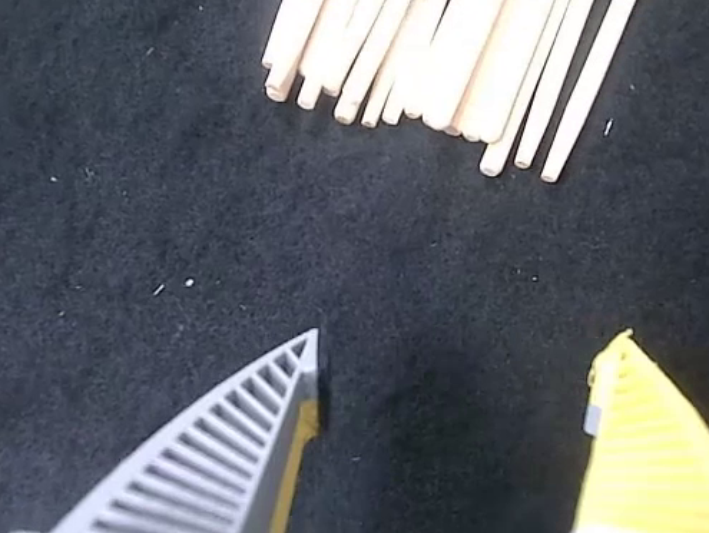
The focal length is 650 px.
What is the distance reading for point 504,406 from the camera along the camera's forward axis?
14.7cm

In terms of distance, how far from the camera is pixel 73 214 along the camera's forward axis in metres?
0.172

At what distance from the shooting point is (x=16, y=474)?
0.156 m

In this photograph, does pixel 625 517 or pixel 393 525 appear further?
pixel 393 525

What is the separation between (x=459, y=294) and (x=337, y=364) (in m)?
0.033

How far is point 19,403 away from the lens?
0.160 metres

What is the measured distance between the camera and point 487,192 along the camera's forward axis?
0.160 m

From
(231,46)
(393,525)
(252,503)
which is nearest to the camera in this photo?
(252,503)

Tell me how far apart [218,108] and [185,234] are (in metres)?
0.036

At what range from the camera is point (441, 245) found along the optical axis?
0.158 metres

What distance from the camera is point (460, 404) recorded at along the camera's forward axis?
0.148 metres

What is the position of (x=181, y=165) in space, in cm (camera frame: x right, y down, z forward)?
(-4.6, -2.7, 17.2)

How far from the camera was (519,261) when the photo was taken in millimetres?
155

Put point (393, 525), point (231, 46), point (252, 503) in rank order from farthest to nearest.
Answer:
1. point (231, 46)
2. point (393, 525)
3. point (252, 503)

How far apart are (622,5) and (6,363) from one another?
18.0 cm

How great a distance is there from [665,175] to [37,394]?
0.527 feet

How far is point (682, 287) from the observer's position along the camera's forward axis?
0.149 metres

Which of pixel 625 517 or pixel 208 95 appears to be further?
pixel 208 95

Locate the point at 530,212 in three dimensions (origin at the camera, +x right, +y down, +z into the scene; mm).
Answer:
(43, -13, 158)

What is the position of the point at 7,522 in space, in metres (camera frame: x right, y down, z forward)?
(-0.080, 0.059, 0.153)

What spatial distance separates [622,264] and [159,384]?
11.3cm

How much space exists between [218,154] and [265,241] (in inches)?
1.12

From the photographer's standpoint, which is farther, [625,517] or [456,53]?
[456,53]
